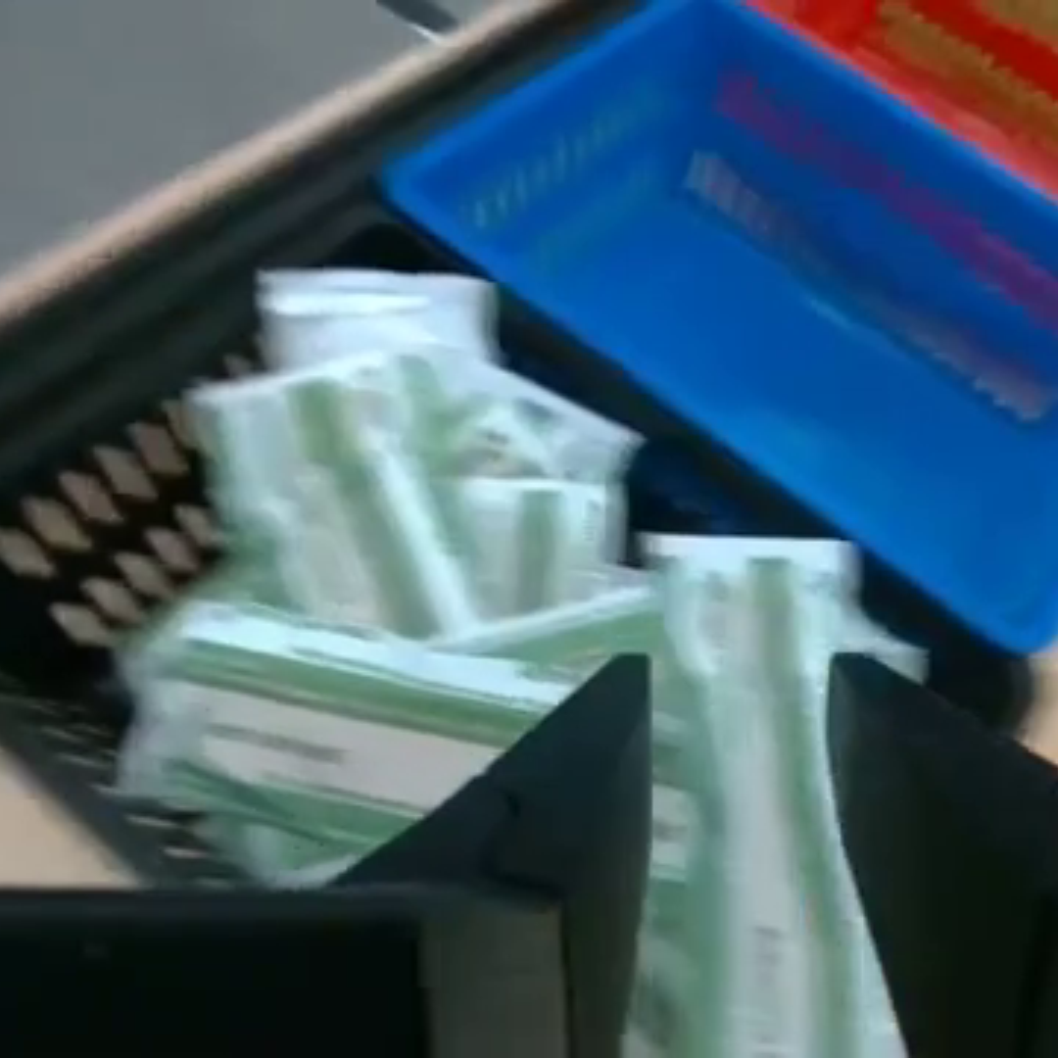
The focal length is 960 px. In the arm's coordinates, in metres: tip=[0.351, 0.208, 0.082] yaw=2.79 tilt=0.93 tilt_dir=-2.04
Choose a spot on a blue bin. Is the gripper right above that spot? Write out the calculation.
Blue bin: at (839, 289)
Where the gripper would land: (699, 788)
Gap right in the image ≈ 0.053 m
Gap up in the image ≈ 0.159 m
Image right, in the arm's axes = (cos(yaw), sin(yaw)) = (cos(2.79), sin(2.79)) = (-0.939, 0.344)
Image up, in the arm's axes = (-sin(yaw), cos(yaw)) = (-0.344, -0.939)
Move = gap right × image right + gap up × image up = 0.053 × (-0.939, 0.344) + 0.159 × (-0.344, -0.939) = (-0.104, -0.131) m
Target = tip + move = (0.351, 0.208) + (-0.104, -0.131) = (0.247, 0.077) m
Distance to move = √((-0.104)² + (-0.131)²) = 0.167 m
Lined up (within 0.02 m)? 0.167 ≥ 0.02, so no
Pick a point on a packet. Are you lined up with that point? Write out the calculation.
Packet: at (342, 312)
Where the gripper would land: (699, 788)
Gap right in the image ≈ -0.063 m
Gap up in the image ≈ 0.084 m
Image right, in the arm's axes = (cos(yaw), sin(yaw)) = (cos(2.79), sin(2.79)) = (-0.939, 0.344)
Image up, in the arm's axes = (-sin(yaw), cos(yaw)) = (-0.344, -0.939)
Move = gap right × image right + gap up × image up = -0.063 × (-0.939, 0.344) + 0.084 × (-0.344, -0.939) = (0.030, -0.101) m
Target = tip + move = (0.351, 0.208) + (0.030, -0.101) = (0.381, 0.107) m
Distance to move = √(0.030² + (-0.101)²) = 0.105 m
Lined up (within 0.02 m)? 0.105 ≥ 0.02, so no
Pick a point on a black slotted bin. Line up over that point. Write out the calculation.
Black slotted bin: at (48, 533)
Where the gripper would land: (699, 788)
Gap right in the image ≈ -0.105 m
Gap up in the image ≈ 0.042 m
Image right, in the arm's axes = (cos(yaw), sin(yaw)) = (cos(2.79), sin(2.79)) = (-0.939, 0.344)
Image up, in the arm's axes = (-sin(yaw), cos(yaw)) = (-0.344, -0.939)
Move = gap right × image right + gap up × image up = -0.105 × (-0.939, 0.344) + 0.042 × (-0.344, -0.939) = (0.084, -0.076) m
Target = tip + move = (0.351, 0.208) + (0.084, -0.076) = (0.435, 0.132) m
Distance to move = √(0.084² + (-0.076)²) = 0.113 m
Lined up already (within 0.02 m)? 0.113 ≥ 0.02, so no
